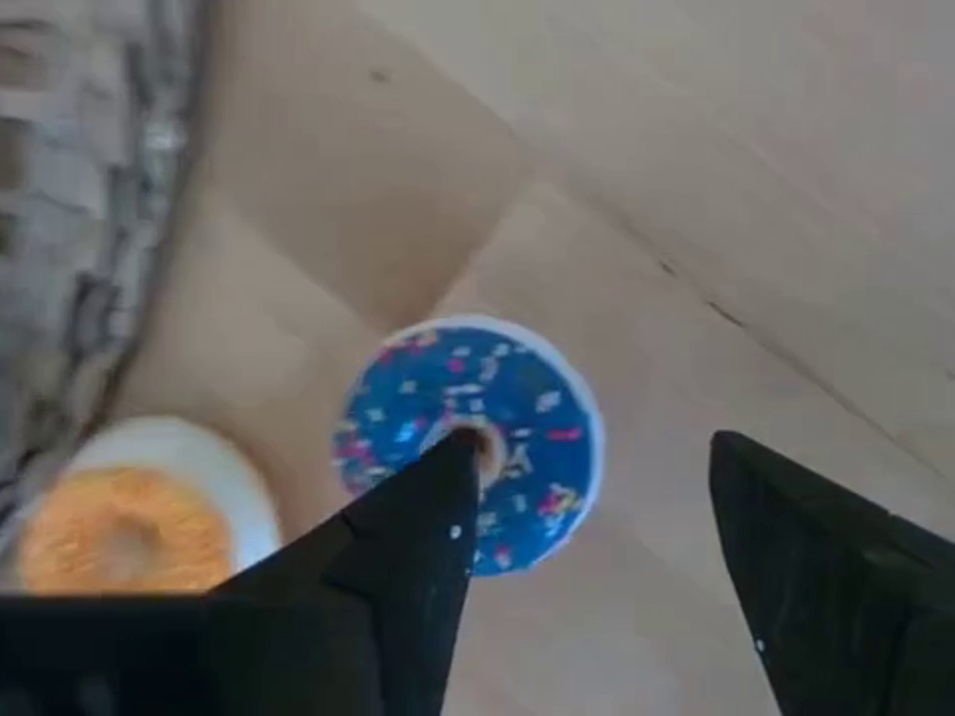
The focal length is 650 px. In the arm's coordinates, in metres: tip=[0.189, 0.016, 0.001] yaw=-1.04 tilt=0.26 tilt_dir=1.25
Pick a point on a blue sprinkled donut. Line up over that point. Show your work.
Blue sprinkled donut: pixel (510, 438)
Spot straight below the gripper: (621, 427)
Offset right in the picture ≈ -0.018 m
Offset up in the picture ≈ 0.003 m
Picture right, in the arm's axes = (cos(yaw), sin(yaw)) = (cos(-1.04), sin(-1.04)) = (0.506, -0.862)
Picture up, in the arm's axes = (-sin(yaw), cos(yaw)) = (0.862, 0.506)
Move = offset right · picture right + offset up · picture up = -0.018 · (0.506, -0.862) + 0.003 · (0.862, 0.506) = (-0.007, 0.017) m
New position = tip + move = (0.189, 0.016) + (-0.007, 0.017) = (0.182, 0.033) m
Length of the move = √((-0.007)² + 0.017²) = 0.018 m
Lined up before moving (within 0.02 m)? 0.018 < 0.02, so yes
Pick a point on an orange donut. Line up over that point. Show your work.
Orange donut: pixel (126, 526)
Spot straight below the gripper: (621, 427)
Offset right in the picture ≈ -0.095 m
Offset up in the picture ≈ -0.018 m
Picture right, in the arm's axes = (cos(yaw), sin(yaw)) = (cos(-1.04), sin(-1.04)) = (0.506, -0.862)
Picture up, in the arm's axes = (-sin(yaw), cos(yaw)) = (0.862, 0.506)
Move = offset right · picture right + offset up · picture up = -0.095 · (0.506, -0.862) + (-0.018) · (0.862, 0.506) = (-0.064, 0.073) m
New position = tip + move = (0.189, 0.016) + (-0.064, 0.073) = (0.125, 0.089) m
Length of the move = √((-0.064)² + 0.073²) = 0.097 m
Lined up before moving (within 0.02 m)? 0.097 ≥ 0.02, so no
